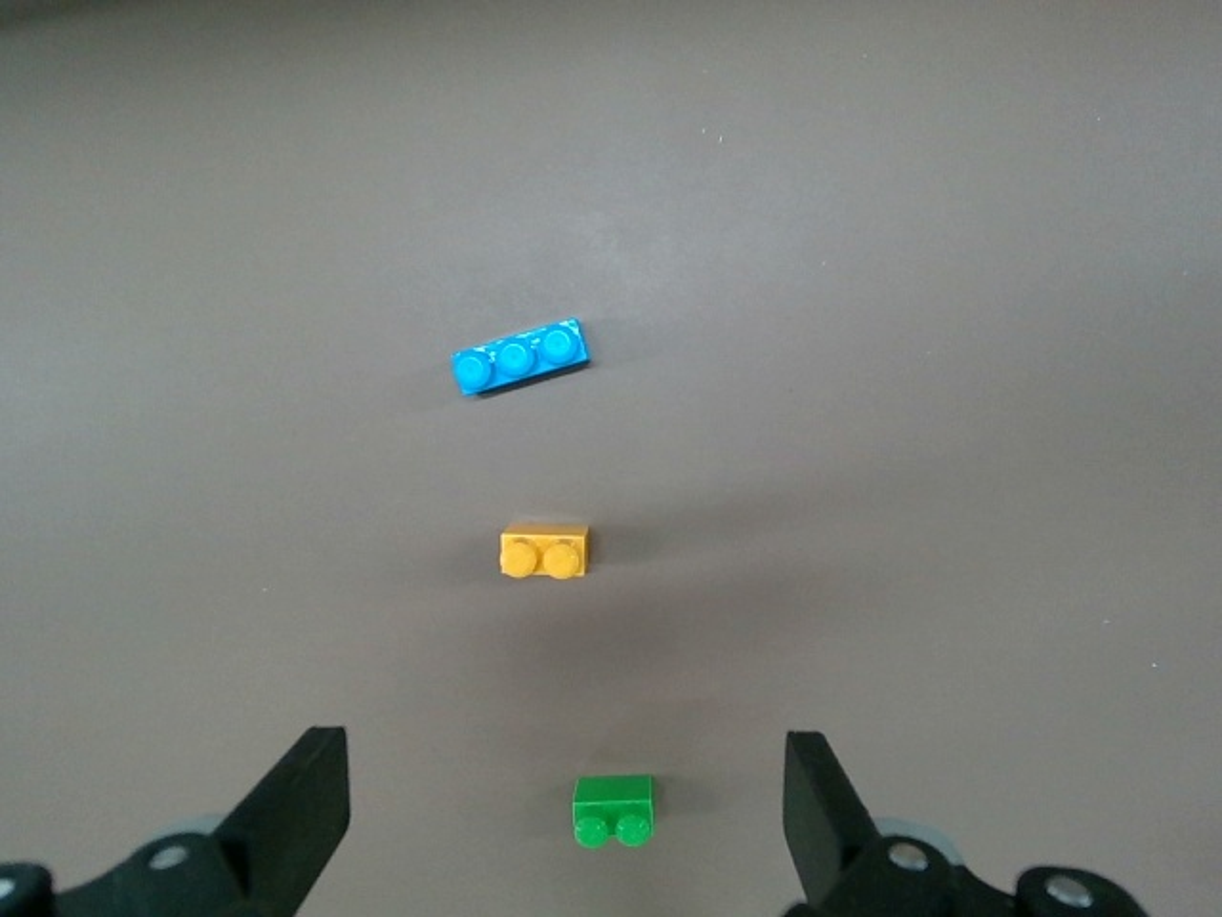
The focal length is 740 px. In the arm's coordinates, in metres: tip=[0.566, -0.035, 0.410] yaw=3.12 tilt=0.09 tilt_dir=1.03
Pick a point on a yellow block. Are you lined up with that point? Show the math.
Yellow block: pixel (554, 553)
Going straight down, the gripper lands at: (626, 460)
Offset right in the image ≈ -0.052 m
Offset up in the image ≈ -0.060 m
Image right, in the arm's axes = (cos(yaw), sin(yaw)) = (cos(3.12), sin(3.12)) = (-1.000, 0.022)
Image up, in the arm's axes = (-sin(yaw), cos(yaw)) = (-0.022, -1.000)
Move = offset right × image right + offset up × image up = -0.052 × (-1.000, 0.022) + (-0.060) × (-0.022, -1.000) = (0.053, 0.059) m
Goal = tip + move = (0.566, -0.035) + (0.053, 0.059) = (0.619, 0.024) m
Distance to move = √(0.053² + 0.059²) = 0.079 m
Lined up (within 0.02 m)? 0.079 ≥ 0.02, so no
